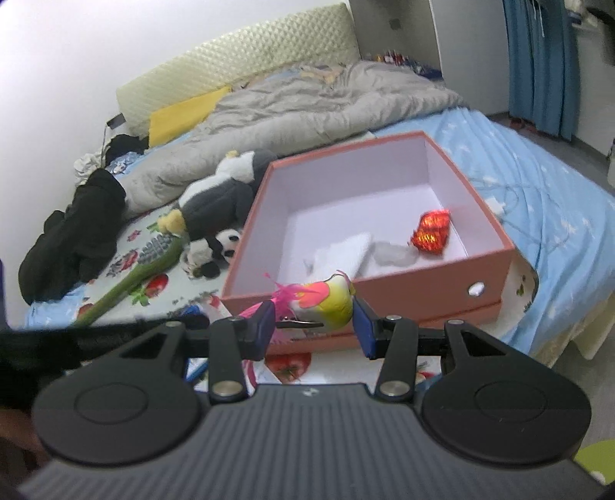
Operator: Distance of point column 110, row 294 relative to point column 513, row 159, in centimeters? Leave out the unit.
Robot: 97.3
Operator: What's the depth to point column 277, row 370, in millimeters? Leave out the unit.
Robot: 333
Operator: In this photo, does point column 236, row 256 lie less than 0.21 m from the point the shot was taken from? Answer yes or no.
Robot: No.
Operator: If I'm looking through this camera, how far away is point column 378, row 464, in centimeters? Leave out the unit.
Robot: 3.9
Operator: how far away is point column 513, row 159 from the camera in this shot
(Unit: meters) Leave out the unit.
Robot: 0.521
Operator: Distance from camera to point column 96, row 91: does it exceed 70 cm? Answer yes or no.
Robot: Yes.
